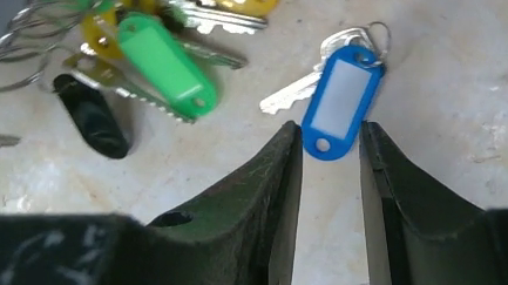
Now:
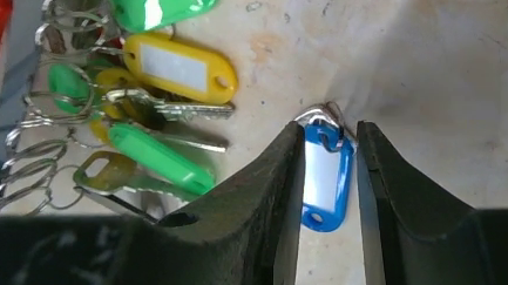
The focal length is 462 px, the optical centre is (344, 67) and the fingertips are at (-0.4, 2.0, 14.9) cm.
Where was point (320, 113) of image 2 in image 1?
[359, 33]
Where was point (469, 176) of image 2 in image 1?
[483, 106]
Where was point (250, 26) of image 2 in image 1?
out of view
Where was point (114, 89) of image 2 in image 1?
out of view
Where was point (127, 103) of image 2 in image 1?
out of view
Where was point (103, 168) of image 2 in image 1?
[94, 67]
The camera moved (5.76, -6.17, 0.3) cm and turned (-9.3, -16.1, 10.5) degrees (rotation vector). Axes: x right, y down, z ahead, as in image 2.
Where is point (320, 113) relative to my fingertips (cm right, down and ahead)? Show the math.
Same point in image 1: (359, 33)
Lens distortion: small
Corrected for the turn = (359, 33) rotated by (9.3, 16.1, -10.5) degrees = (481, -63)
Disparity in y = -63 − 113 = -176 px
Pixels from centre = -63 − 67 = -130 px
Depth = (focal length × move down − pixels from centre × move ahead) / disparity = (462 × (-6.17) − (-130) × 0.3) / (-176) = (-2850.54 − (-39)) / (-176) = -2811.54 / (-176) = 16.0 cm
Right of the camera = (x − centre x) × depth / focal length = (320 − 344) × 16.0 / 462 = -0.8 cm
Down from the camera = (y − centre y) × depth / focal length = (113 − 67) × 16.0 / 462 = 1.6 cm
Offset = (right, down, depth) − fingertips = (-0.8, 1.6, 16.0) − (-0.4, 2.0, 14.9) = (-0.4, -0.4, 1.1) cm
Would closing now pinch that exact spot? maybe
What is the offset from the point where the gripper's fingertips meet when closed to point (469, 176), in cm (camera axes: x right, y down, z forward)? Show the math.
Same point in image 1: (483, 106)
Lens distortion: small
Corrected for the turn = (483, 106) rotated by (9.3, 16.1, -10.5) degrees = (641, -12)
Disparity in y = -12 − 176 = -188 px
Pixels from centre = -12 − 67 = -79 px
Depth = (focal length × move down − pixels from centre × move ahead) / disparity = (462 × (-6.17) − (-79) × 0.3) / (-188) = (-2850.54 − (-23.7)) / (-188) = -2826.84 / (-188) = 15.0 cm
Right of the camera = (x − centre x) × depth / focal length = (469 − 344) × 15.0 / 462 = 4.1 cm
Down from the camera = (y − centre y) × depth / focal length = (176 − 67) × 15.0 / 462 = 3.5 cm
Offset = (right, down, depth) − fingertips = (4.1, 3.5, 15.0) − (-0.4, 2.0, 14.9) = (4.5, 1.5, 0.1) cm
Would closing now pinch that exact spot? maybe
